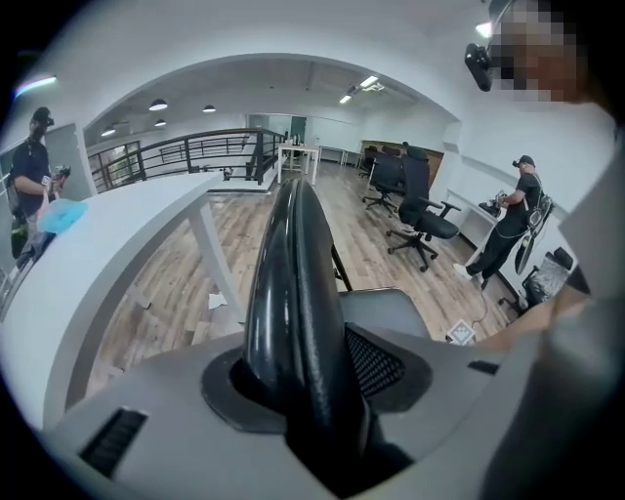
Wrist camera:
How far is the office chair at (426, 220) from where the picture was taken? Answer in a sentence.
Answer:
The range from the camera to the office chair at (426, 220) is 117.5 cm.
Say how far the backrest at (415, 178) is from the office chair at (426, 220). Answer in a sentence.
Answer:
The direct distance between the backrest at (415, 178) and the office chair at (426, 220) works out to 48.7 cm.
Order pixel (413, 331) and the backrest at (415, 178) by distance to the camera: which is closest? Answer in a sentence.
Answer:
From the camera's viewpoint, the closer of pixel (413, 331) and the backrest at (415, 178) is pixel (413, 331).
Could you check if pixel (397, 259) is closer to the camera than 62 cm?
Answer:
no
